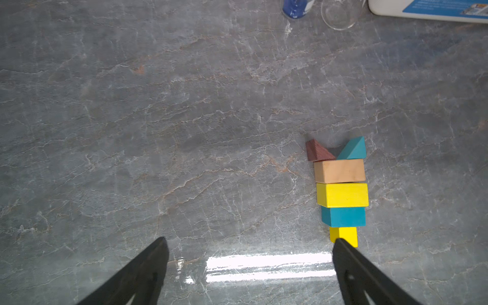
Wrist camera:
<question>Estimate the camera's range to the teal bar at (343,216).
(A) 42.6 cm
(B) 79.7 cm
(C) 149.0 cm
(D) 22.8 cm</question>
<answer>D</answer>
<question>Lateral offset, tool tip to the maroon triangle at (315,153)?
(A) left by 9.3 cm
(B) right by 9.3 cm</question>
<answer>B</answer>
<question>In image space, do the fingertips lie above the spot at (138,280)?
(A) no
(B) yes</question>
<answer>B</answer>
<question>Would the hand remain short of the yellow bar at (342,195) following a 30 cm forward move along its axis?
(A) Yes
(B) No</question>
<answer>B</answer>
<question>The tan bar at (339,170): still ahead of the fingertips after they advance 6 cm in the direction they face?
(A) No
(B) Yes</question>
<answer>B</answer>
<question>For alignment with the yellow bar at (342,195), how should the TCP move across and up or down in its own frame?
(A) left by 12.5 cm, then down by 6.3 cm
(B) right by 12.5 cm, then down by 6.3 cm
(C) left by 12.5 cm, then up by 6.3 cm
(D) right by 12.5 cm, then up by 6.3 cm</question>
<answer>B</answer>
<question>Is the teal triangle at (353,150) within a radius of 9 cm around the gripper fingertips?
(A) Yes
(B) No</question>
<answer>B</answer>
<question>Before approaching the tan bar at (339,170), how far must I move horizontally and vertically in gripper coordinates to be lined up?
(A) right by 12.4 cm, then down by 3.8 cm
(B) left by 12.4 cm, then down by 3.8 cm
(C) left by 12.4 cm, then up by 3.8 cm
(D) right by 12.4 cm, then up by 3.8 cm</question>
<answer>A</answer>
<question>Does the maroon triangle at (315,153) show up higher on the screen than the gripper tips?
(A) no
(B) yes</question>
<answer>B</answer>
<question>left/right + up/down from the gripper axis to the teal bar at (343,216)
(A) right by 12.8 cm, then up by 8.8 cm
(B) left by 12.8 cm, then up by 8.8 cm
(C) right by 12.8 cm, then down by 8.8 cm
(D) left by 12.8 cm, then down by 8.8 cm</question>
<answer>C</answer>
